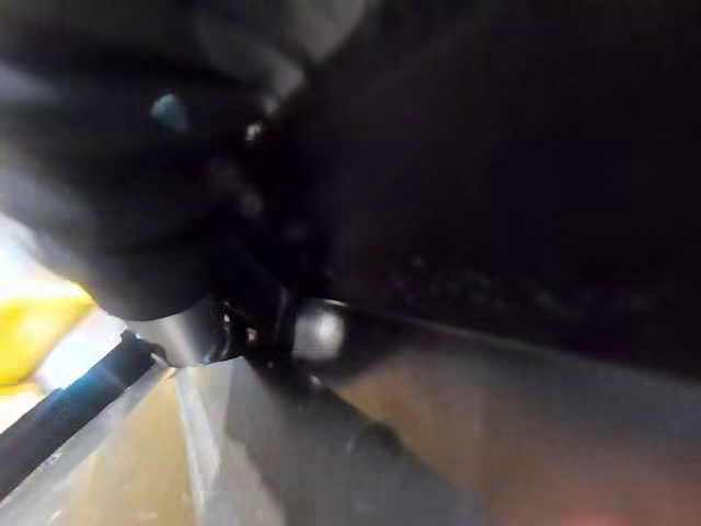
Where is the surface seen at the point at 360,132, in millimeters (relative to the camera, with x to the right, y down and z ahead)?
(3, -24, 55)

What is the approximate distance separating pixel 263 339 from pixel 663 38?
92mm

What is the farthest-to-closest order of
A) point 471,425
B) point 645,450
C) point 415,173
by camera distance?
point 471,425 > point 415,173 > point 645,450

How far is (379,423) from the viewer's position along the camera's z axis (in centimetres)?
10.5

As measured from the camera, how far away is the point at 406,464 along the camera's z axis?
9.5 centimetres

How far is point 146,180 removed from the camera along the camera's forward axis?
48mm

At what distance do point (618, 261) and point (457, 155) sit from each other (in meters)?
0.025

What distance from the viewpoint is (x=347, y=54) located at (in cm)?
5.0

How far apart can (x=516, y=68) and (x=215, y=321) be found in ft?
0.261

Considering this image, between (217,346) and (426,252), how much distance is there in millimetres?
72

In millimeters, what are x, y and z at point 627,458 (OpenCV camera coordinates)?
(30, 19, 34)

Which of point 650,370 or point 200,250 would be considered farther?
point 200,250

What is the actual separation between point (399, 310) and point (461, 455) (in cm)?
4.9

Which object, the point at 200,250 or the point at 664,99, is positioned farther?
the point at 200,250

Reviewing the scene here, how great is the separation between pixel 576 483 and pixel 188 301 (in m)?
0.071

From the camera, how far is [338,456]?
10.3cm

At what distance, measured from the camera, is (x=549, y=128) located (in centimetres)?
4.1

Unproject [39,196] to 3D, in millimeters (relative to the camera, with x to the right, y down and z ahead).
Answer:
(-40, -11, 44)

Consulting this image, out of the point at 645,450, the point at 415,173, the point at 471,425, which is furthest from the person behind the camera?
the point at 471,425

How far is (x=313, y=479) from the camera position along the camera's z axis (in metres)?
0.093

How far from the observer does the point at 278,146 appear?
6.3 centimetres

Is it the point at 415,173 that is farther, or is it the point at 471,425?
the point at 471,425

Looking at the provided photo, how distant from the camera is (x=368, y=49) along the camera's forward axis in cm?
4.8
